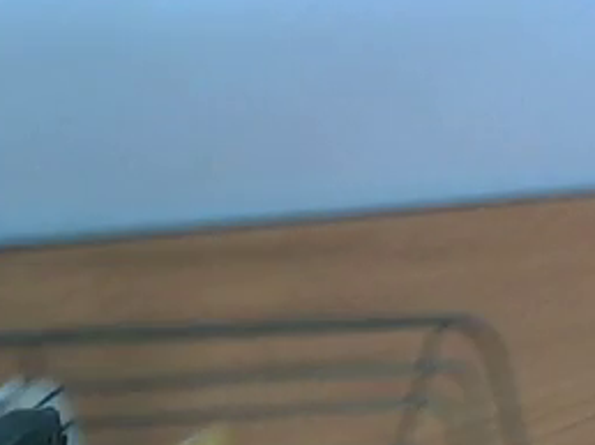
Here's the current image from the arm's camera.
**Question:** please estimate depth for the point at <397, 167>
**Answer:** That's 0.624 m.

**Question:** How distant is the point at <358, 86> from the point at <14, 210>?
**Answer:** About 0.231 m.

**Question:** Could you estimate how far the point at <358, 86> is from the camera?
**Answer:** It's roughly 0.558 m from the lens.

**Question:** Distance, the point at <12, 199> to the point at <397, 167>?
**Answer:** About 0.247 m apart.

